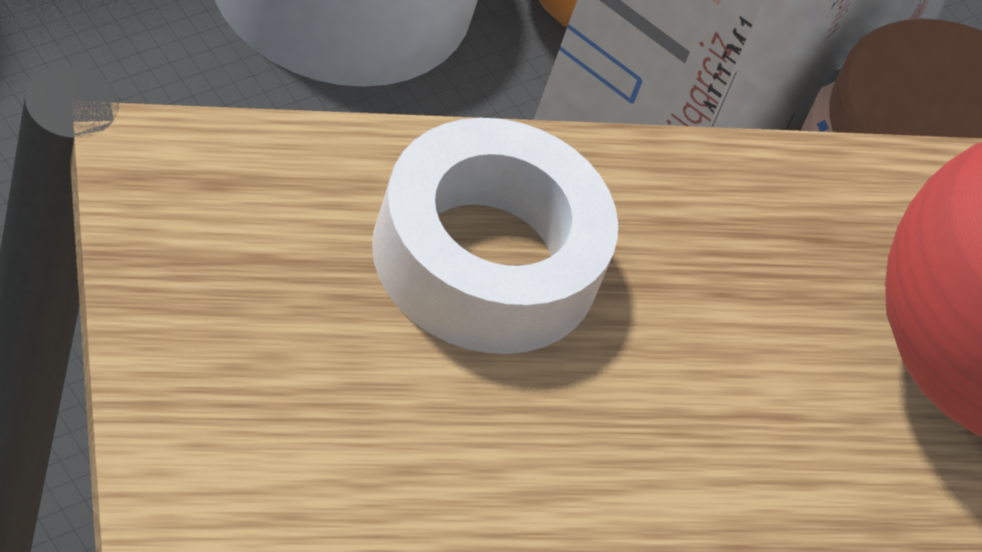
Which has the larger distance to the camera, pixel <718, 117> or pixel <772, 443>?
pixel <718, 117>
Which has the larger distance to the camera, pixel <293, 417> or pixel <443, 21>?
pixel <443, 21>
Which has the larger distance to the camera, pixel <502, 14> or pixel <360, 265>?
pixel <502, 14>
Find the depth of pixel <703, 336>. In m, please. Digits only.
0.71
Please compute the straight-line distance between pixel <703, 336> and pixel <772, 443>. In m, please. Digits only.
0.03
